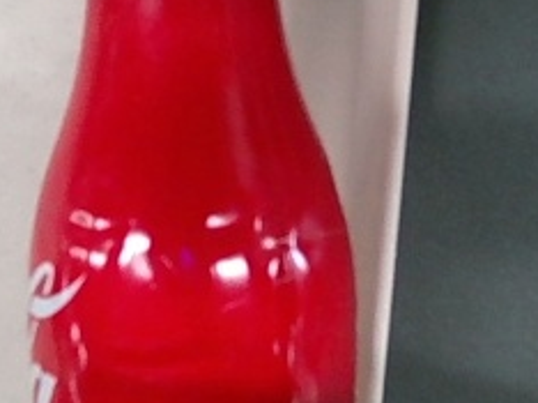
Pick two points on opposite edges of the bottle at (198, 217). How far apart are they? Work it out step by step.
Actual size ≈ 4.4 cm
Opposite edges: (37, 217), (343, 217)
Apparent size = 343 − 37 = 306 px
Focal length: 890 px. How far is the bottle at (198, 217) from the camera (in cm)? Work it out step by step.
Depth = focal length × actual size / apparent size = 890 × 4.4 / 306 = 12.8 cm
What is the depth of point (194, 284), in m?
0.12
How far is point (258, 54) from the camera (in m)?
0.12
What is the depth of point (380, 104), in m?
0.18
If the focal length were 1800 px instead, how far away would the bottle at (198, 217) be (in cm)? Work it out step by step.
Depth = focal length × actual size / apparent size = 1800 × 4.4 / 306 = 25.9 cm
